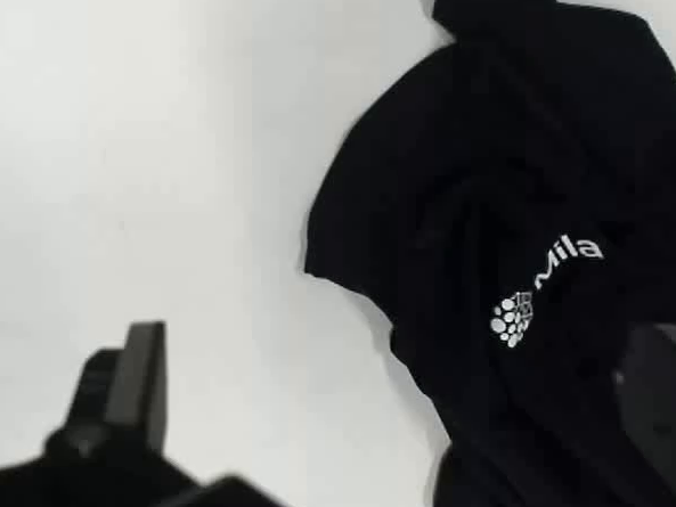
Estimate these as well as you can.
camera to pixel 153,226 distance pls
It's about 53.5 cm away.
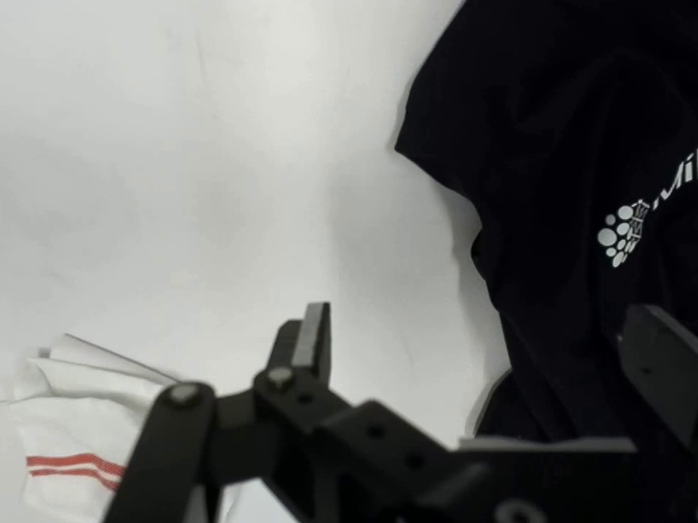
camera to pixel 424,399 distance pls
It's about 38.7 cm away.
